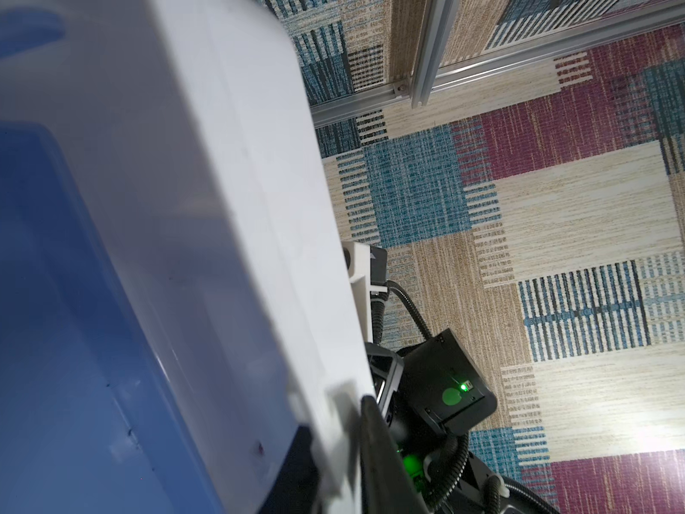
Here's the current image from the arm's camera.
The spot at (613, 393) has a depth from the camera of 58.9cm.
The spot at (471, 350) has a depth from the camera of 62.4cm.
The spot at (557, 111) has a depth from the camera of 57.2cm.
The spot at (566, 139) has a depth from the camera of 57.2cm.
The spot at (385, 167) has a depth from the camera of 62.8cm.
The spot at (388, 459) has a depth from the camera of 6.7cm.
